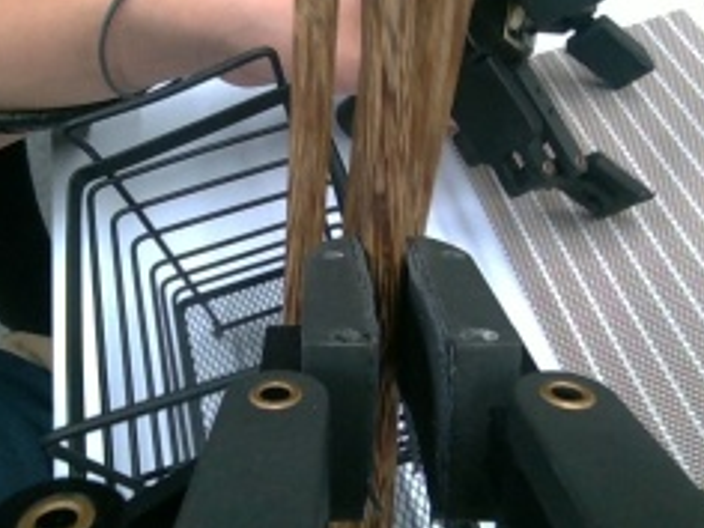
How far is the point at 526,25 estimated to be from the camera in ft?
0.863

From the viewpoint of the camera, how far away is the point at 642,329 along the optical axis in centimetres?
27.4

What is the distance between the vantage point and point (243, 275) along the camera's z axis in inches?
11.98

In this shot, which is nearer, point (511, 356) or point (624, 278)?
point (511, 356)

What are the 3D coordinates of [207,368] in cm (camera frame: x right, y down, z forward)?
(-6.4, 4.6, 28.8)

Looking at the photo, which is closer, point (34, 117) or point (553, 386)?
point (553, 386)

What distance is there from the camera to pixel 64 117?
0.298 metres

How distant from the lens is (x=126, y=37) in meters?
0.269

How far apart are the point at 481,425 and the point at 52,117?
11.14 inches

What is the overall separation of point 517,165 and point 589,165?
0.033m

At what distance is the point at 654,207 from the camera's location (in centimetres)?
30.3

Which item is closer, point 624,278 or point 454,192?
point 624,278

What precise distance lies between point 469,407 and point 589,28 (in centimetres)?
29.4

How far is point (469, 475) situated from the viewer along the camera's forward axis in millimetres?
78

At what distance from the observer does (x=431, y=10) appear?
0.273 ft

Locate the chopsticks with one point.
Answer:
[386, 88]

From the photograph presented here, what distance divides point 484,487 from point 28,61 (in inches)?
10.81

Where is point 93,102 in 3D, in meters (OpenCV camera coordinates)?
(-0.120, -0.075, 0.297)
